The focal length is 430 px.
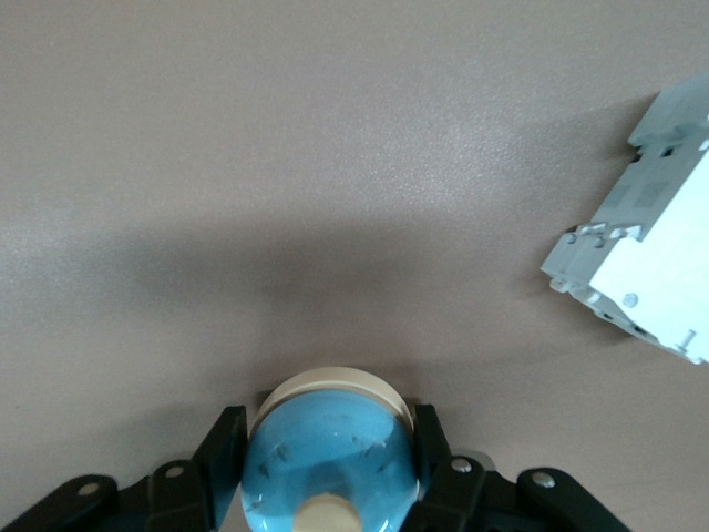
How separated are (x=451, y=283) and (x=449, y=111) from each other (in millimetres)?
59

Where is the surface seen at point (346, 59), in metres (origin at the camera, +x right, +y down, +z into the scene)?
(-0.004, -0.069, 0.142)

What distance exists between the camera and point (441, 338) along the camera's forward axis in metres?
0.154

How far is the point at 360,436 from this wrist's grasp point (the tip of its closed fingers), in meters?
0.040

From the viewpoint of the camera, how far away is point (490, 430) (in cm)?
15.8

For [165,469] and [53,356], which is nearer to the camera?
[165,469]

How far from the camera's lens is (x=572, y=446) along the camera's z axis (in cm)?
15.8

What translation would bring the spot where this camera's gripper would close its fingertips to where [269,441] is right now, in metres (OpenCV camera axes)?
(-0.016, -0.007, -0.035)

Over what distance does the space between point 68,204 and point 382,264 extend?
4.44 inches

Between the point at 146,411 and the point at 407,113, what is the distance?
0.143 m

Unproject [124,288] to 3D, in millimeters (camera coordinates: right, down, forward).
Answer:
(-83, 8, 153)

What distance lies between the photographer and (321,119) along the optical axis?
0.474 feet

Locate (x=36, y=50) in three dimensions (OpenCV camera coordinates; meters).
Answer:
(-0.108, -0.073, 0.143)

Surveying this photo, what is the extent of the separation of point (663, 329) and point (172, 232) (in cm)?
15.6

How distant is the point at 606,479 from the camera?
0.160m

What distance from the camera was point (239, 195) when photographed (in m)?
0.148

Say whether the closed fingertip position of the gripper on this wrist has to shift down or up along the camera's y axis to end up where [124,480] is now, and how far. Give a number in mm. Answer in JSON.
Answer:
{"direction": "down", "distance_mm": 22}

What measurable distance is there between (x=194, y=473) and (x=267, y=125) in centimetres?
10.8

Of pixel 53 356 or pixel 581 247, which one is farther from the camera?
pixel 53 356

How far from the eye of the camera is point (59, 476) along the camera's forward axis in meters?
0.162

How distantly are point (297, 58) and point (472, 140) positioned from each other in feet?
0.212

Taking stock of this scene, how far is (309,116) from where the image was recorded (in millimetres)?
144

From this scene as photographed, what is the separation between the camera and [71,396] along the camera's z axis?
0.158 meters

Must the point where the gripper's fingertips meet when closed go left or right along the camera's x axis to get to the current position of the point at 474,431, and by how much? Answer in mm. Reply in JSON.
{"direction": "right", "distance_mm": 54}

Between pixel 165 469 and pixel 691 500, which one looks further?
pixel 691 500
